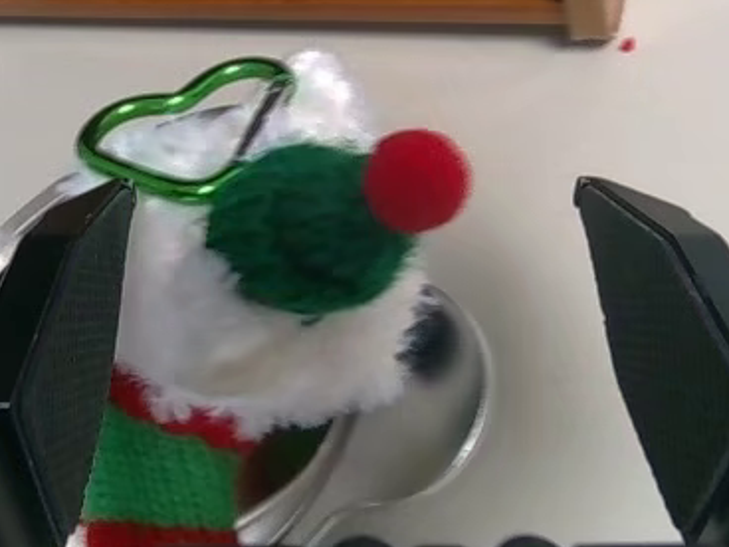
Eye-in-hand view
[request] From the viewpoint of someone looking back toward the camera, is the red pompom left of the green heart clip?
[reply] yes
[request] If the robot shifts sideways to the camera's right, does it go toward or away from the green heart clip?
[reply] away from
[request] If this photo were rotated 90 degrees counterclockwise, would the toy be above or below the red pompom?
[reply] below
